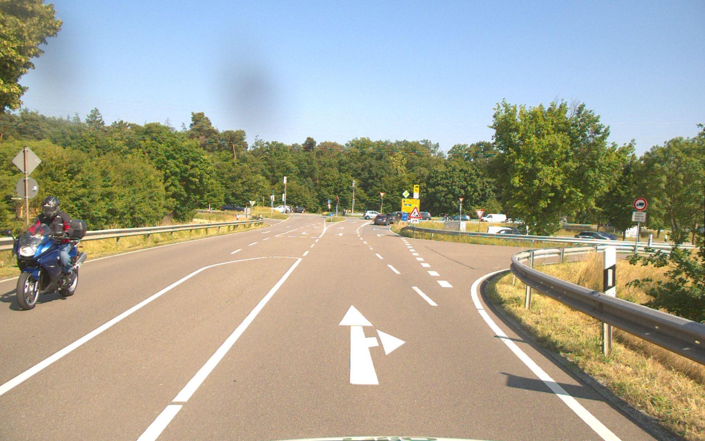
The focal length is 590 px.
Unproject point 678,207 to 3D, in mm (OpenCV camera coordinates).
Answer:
(6776, -195, 12565)

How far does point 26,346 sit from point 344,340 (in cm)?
369

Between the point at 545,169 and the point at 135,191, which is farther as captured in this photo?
the point at 135,191

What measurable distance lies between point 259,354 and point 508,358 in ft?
9.24

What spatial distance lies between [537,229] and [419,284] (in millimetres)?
30716

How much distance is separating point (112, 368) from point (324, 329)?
2.93m

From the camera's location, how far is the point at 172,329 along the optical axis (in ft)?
26.0

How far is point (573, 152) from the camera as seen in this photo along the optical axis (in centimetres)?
4214

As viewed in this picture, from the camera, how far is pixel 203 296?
11.1 metres

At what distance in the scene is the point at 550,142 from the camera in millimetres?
40014

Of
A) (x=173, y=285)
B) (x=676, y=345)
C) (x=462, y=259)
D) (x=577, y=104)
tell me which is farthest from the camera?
(x=577, y=104)

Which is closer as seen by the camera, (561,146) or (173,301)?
(173,301)

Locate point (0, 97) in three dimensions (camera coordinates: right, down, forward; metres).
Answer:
(-8.49, -2.70, 14.09)

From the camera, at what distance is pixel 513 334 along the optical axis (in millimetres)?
8150

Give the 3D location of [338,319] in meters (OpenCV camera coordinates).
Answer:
(-0.30, 1.48, 9.00)

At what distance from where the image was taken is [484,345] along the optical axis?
24.2ft

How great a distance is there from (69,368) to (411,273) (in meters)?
11.7

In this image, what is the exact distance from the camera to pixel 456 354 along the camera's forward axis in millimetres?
6812

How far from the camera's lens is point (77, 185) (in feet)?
131

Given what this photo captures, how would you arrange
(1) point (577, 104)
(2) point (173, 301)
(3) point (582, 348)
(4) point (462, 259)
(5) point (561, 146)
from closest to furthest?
(3) point (582, 348) < (2) point (173, 301) < (4) point (462, 259) < (5) point (561, 146) < (1) point (577, 104)

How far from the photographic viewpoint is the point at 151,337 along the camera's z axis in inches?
289

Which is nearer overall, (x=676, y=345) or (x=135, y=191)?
(x=676, y=345)

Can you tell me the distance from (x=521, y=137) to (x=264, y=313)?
3458cm
